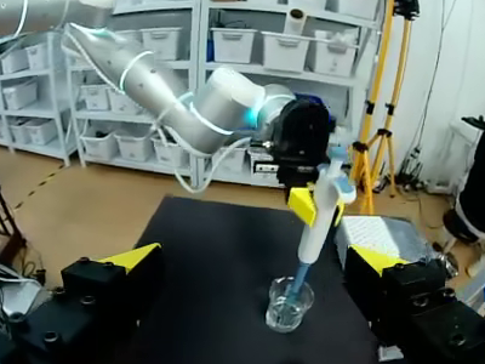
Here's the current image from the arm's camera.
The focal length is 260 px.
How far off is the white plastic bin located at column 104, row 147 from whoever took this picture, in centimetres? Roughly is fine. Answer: 188 cm
